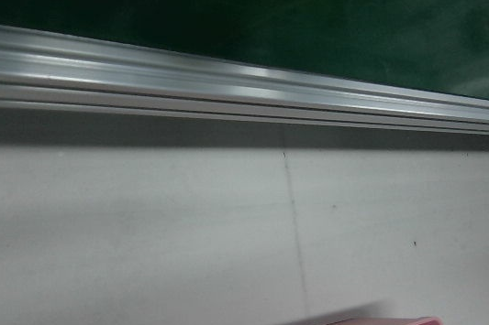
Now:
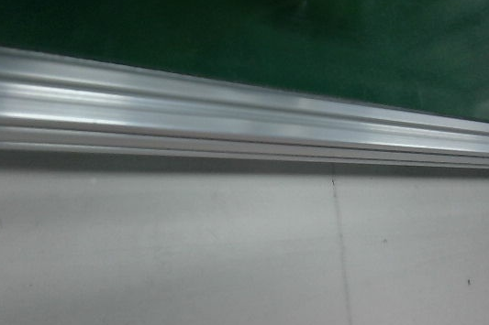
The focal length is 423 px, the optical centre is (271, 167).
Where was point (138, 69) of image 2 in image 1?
[85, 41]
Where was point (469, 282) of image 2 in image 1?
[415, 243]
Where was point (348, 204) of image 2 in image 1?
[299, 174]
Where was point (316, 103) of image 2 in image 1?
[237, 70]
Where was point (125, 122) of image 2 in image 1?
[75, 81]
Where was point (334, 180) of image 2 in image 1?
[285, 153]
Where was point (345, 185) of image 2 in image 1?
[296, 157]
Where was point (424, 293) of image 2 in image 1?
[372, 253]
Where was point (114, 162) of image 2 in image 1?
[79, 138]
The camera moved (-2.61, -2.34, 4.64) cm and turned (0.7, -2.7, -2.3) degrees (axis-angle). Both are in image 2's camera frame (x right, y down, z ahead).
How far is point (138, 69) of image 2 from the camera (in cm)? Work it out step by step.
Same point in image 1: (85, 41)
Lens distortion: small
Corrected for the turn = (85, 41) rotated by (-0.7, 2.7, 2.3) degrees = (114, 42)
Parallax in y = 42 - 69 = -27 px
Pixels from centre = 42 - 167 = -125 px
Depth = (focal length × move down - pixels from centre × move ahead) / parallax = (423 × (-2.34) - (-125) × 4.64) / (-27) = (-989.82 - (-580)) / (-27) = -409.82 / (-27) = 15.2 cm
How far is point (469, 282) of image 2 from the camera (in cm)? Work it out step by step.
Same point in image 1: (415, 243)
Lens distortion: small
Corrected for the turn = (415, 243) rotated by (-0.7, 2.7, 2.3) degrees = (435, 256)
Parallax in x = 435 - 469 = -34 px
Pixels from centre = 435 - 271 = 164 px
Depth = (focal length × move right - pixels from centre × move ahead) / parallax = (423 × (-2.61) - 164 × 4.64) / (-34) = (-1104.03 - 760.96) / (-34) = -1864.99 / (-34) = 54.9 cm
